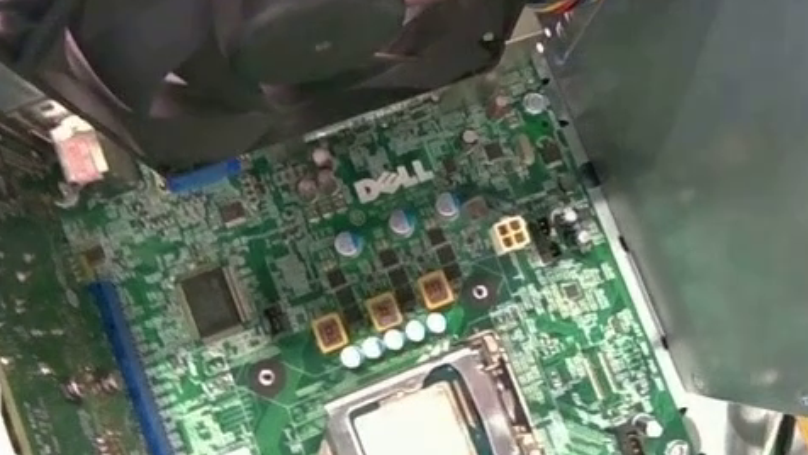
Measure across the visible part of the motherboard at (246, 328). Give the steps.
Physical size ~ 18.1 cm
Edges: (3, 388), (610, 240)
Size in pixels = sqrt((610 - 3)**2 + (388 - 240)**2) = 625 px
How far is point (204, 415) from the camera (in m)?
0.213
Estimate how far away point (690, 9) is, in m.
0.159
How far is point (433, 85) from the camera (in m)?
0.183
